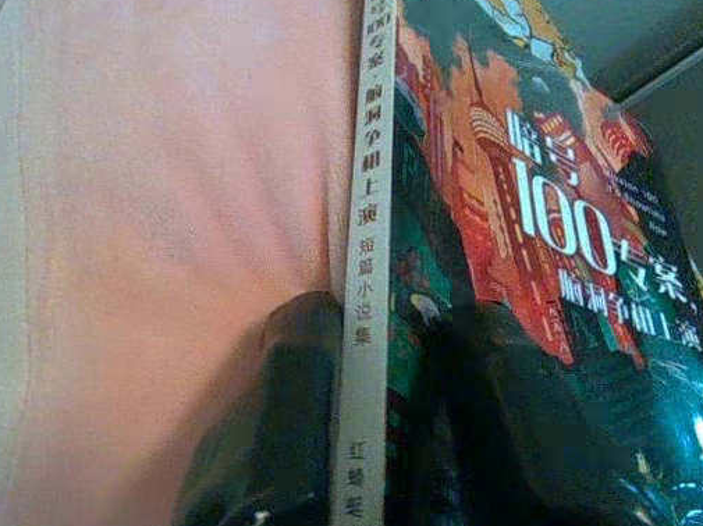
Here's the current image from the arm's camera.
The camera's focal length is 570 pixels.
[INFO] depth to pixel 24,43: 112 millimetres
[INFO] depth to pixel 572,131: 185 millimetres
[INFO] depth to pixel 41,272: 89 millimetres
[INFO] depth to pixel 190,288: 96 millimetres
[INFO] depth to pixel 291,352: 79 millimetres
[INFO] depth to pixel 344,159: 116 millimetres
